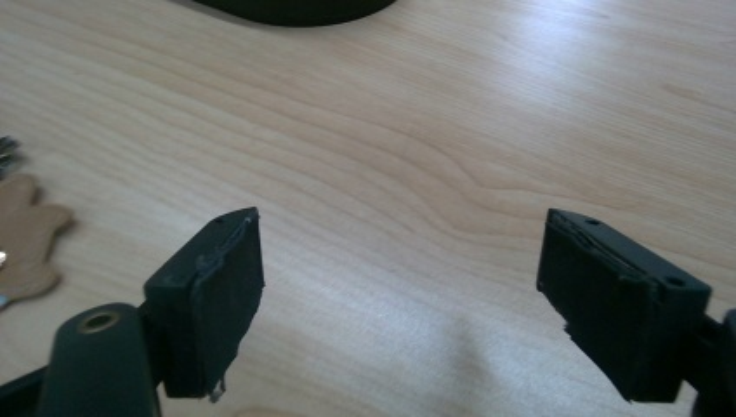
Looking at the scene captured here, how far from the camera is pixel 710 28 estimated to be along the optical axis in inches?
9.03

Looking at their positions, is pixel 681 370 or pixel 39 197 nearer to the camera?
pixel 681 370

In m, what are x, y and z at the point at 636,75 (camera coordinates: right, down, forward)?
(0.148, -0.073, 0.206)

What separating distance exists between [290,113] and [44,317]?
0.126 metres

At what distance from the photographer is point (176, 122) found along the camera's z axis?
0.596 ft

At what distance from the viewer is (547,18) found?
23.1 centimetres

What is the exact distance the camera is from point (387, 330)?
0.132m

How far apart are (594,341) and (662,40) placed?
232 millimetres

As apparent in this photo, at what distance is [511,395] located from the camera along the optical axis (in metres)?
0.123

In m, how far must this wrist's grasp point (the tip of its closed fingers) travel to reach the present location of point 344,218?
0.047

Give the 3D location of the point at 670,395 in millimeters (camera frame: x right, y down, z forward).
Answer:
(55, 34, 68)

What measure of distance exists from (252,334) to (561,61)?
8.29 inches

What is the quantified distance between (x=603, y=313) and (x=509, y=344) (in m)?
0.063

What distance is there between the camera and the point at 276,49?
8.31 inches

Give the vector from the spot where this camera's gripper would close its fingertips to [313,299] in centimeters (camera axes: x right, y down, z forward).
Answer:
(-2.9, 2.7, 2.5)

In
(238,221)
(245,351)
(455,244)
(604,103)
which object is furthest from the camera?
(604,103)

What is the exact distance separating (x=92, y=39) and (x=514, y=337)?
265mm

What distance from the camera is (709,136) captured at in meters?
0.184

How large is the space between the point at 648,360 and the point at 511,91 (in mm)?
160

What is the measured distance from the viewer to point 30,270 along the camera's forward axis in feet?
0.462

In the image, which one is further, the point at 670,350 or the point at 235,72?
the point at 235,72

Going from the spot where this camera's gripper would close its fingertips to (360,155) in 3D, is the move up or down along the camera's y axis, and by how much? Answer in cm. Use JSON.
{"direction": "up", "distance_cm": 3.1}

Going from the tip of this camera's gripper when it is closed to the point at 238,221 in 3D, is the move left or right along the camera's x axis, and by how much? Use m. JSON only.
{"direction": "left", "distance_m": 0.038}

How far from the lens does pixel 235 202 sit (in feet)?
0.521

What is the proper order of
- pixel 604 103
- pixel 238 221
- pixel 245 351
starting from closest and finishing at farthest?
pixel 238 221, pixel 245 351, pixel 604 103

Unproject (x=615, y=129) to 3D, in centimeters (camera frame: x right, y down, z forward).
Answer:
(12.2, -3.9, 18.4)

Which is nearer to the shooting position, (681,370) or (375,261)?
(681,370)
